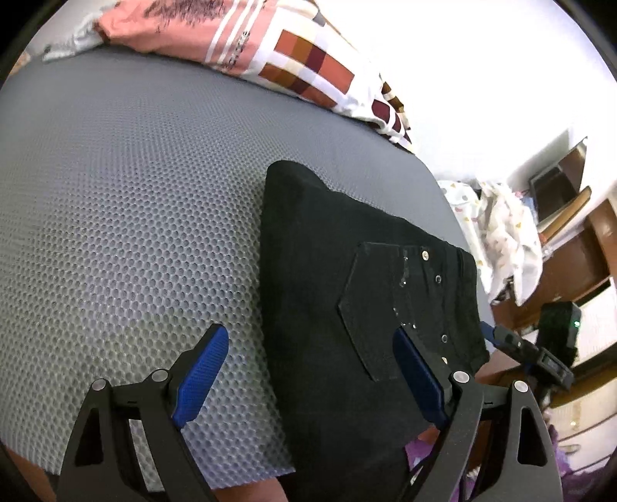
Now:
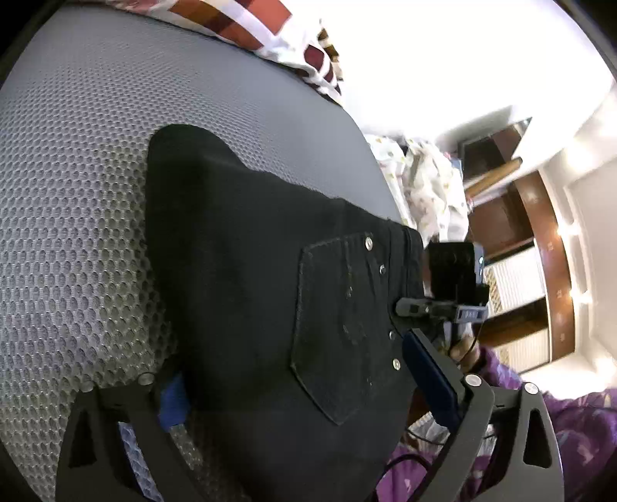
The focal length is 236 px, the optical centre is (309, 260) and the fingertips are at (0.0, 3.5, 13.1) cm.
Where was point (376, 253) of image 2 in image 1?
[433, 264]
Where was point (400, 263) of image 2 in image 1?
[455, 276]
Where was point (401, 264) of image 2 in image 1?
[456, 277]
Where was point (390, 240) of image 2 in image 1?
[445, 256]
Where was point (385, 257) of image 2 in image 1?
[441, 269]
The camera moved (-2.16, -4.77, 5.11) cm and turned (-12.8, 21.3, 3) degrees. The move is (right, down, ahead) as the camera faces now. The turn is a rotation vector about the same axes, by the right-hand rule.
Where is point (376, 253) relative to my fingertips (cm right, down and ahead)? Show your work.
In image 1: (433, 264)
Lens distortion: too large to triangulate
Depth by eye ≈ 20.4 cm
Right of the camera ≈ 6.0 cm
Down from the camera ≈ -0.6 cm
From the fingertips = (right, down, depth) − fingertips = (6.0, -0.6, 20.4) − (0.0, 3.5, 13.1) = (6.0, -4.1, 7.3) cm
Would closing now pinch that exact spot? no
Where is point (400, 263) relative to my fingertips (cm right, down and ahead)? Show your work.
In image 1: (455, 276)
Lens distortion: too large to triangulate
Depth by eye ≈ 23.9 cm
Right of the camera ≈ 9.8 cm
Down from the camera ≈ 0.3 cm
From the fingertips = (right, down, depth) − fingertips = (9.8, 0.3, 23.9) − (0.0, 3.5, 13.1) = (9.8, -3.2, 10.8) cm
Would closing now pinch that exact spot? no
